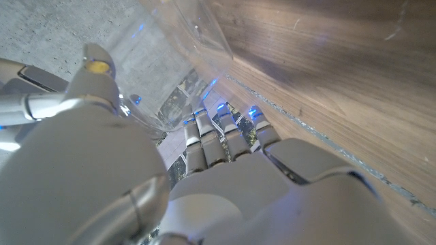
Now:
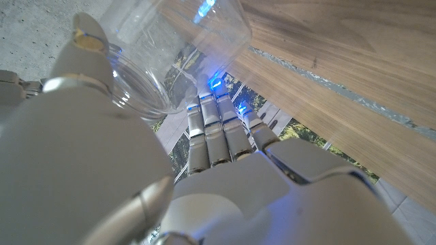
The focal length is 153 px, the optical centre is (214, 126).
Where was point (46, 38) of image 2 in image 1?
[67, 56]
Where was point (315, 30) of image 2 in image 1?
[298, 88]
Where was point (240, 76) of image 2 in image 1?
[239, 108]
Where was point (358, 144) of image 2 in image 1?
hidden
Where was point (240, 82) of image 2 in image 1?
[239, 113]
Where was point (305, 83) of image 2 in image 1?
[295, 126]
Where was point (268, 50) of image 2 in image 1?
[262, 94]
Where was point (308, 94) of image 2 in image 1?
[298, 137]
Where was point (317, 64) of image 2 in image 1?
[303, 114]
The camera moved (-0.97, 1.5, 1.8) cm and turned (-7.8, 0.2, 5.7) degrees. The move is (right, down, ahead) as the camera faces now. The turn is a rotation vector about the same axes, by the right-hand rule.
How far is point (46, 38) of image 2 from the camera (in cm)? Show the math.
Same point in image 1: (67, 56)
Lens distortion: small, but non-square pixels can throw off triangulation
Depth by eye ≈ 56.4 cm
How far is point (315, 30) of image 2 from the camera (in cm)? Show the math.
Same point in image 1: (298, 88)
Lens distortion: small, but non-square pixels can throw off triangulation
Depth by eye ≈ 15.5 cm
